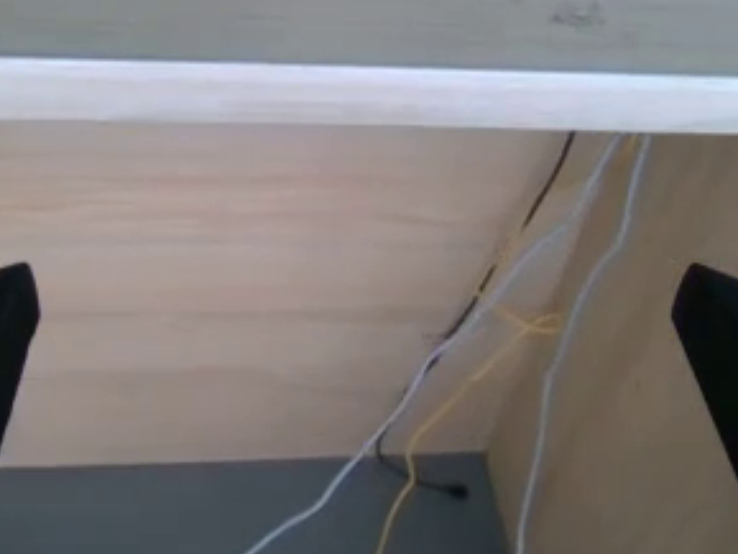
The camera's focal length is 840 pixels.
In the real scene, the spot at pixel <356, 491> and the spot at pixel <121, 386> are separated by 0.354 m, point to point.
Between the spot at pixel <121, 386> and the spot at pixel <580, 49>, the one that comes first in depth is the spot at pixel <580, 49>.
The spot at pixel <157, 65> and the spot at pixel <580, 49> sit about 0.121 m from each other.
